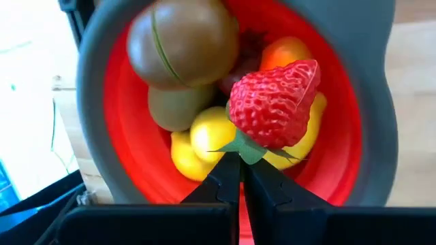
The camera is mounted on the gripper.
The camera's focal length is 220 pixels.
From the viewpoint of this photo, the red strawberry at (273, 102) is 8.1 cm away.
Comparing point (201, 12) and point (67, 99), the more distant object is point (67, 99).
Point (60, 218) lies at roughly 34.7 cm from the camera.
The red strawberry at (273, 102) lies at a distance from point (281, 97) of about 0.4 cm.
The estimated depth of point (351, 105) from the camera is 10.6 cm.
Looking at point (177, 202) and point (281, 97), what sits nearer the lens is point (281, 97).
